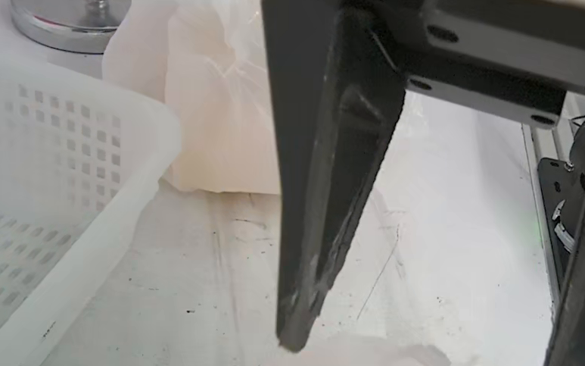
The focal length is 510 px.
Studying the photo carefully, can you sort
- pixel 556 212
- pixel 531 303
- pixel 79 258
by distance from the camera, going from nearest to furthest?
pixel 79 258 < pixel 531 303 < pixel 556 212

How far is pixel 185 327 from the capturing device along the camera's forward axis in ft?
1.287

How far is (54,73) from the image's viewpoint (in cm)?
39.3

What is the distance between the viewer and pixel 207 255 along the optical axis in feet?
1.406

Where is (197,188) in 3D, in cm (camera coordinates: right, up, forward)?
(-7.2, -0.3, 47.0)

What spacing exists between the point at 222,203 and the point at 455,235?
0.204m

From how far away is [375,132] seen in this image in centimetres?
14.8

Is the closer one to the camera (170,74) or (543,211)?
(170,74)

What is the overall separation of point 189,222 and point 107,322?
0.286ft

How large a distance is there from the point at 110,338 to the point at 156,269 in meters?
0.051

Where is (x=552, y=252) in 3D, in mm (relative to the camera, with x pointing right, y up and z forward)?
(243, -64, 439)

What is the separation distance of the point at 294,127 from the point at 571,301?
0.238ft

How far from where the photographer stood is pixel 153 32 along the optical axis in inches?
16.96

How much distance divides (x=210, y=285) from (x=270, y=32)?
0.317 meters

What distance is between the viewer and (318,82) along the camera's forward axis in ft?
0.373

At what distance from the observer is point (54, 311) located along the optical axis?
11.30 inches

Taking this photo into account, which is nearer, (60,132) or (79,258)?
(79,258)

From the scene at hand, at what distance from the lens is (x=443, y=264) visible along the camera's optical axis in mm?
433

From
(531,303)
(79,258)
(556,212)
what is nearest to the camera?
(79,258)

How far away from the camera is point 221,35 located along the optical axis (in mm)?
392

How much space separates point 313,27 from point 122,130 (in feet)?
0.988

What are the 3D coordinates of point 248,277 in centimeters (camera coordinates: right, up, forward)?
(-2.7, -6.6, 41.8)
